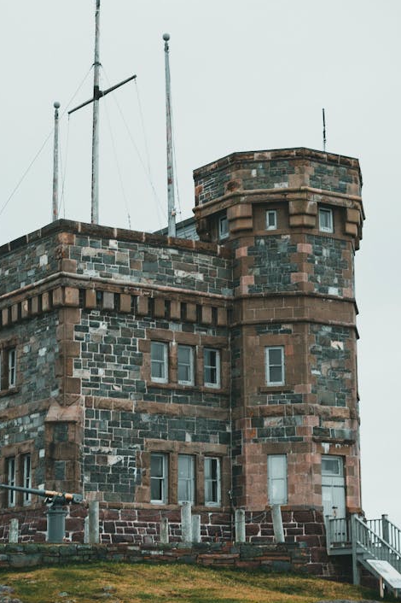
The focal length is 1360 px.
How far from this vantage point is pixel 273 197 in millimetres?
42667

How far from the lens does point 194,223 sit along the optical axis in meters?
49.0

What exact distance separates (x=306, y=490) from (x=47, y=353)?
8.70 meters

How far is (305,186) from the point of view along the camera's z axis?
42.6m

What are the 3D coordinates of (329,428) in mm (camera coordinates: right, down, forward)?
(3925, 3848, 41637)

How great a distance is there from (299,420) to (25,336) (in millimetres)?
8701

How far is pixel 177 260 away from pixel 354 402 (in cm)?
701

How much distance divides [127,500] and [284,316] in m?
7.55

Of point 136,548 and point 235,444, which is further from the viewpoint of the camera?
point 235,444

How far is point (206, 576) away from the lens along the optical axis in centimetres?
3416

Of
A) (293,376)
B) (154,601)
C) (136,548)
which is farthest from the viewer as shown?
(293,376)

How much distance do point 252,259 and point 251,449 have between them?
19.6 feet

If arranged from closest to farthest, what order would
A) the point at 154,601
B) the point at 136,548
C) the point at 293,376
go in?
the point at 154,601 → the point at 136,548 → the point at 293,376

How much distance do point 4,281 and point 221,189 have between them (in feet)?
24.7

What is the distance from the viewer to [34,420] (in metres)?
40.0

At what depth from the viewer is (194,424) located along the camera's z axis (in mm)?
41619

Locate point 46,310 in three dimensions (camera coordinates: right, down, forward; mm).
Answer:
(-4537, 264, 40117)

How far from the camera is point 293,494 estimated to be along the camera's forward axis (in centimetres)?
4075

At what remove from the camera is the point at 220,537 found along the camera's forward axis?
41178 millimetres

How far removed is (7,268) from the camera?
42.6 m

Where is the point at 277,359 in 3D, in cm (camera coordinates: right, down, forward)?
(238, 178, 4223)

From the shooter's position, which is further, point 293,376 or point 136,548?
point 293,376
